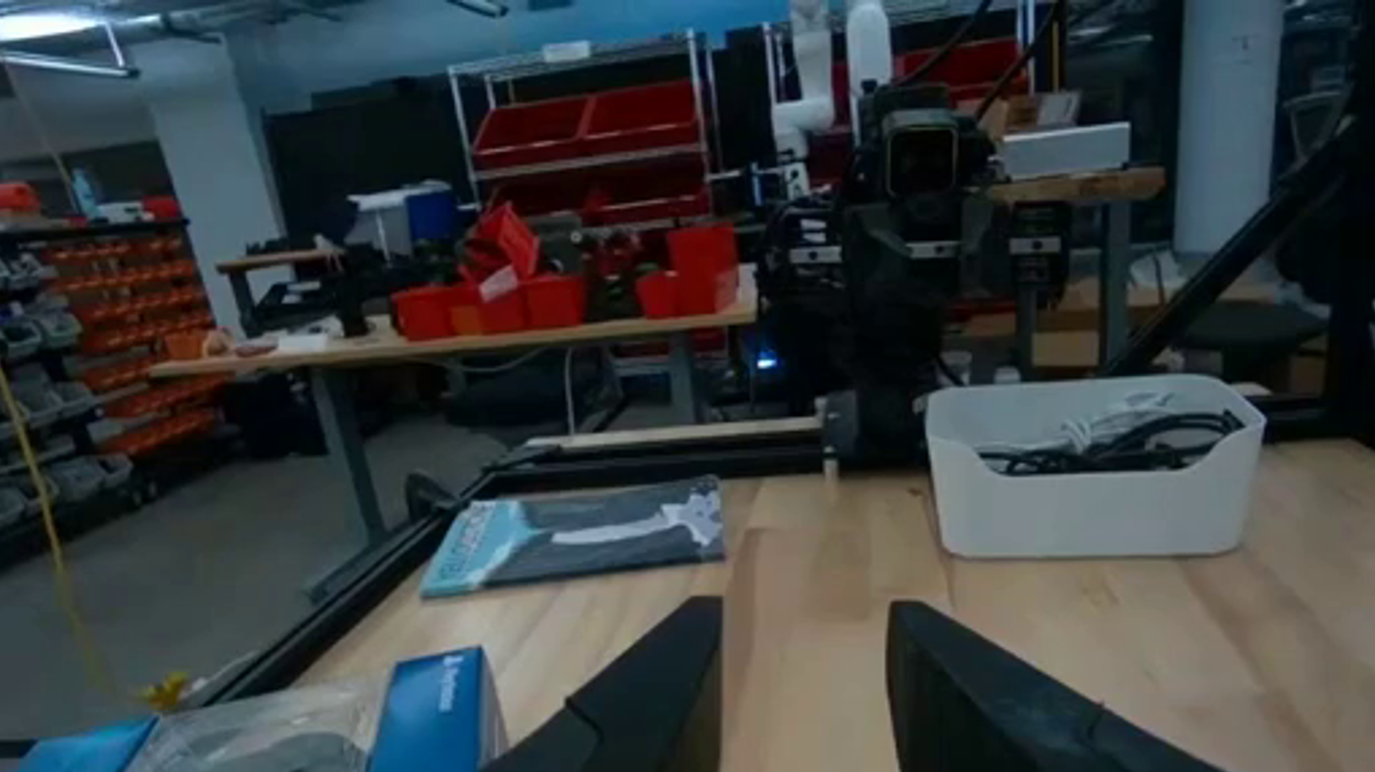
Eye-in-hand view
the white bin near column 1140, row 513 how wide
18.7 centimeters
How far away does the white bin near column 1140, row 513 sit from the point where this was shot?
52.8 centimeters
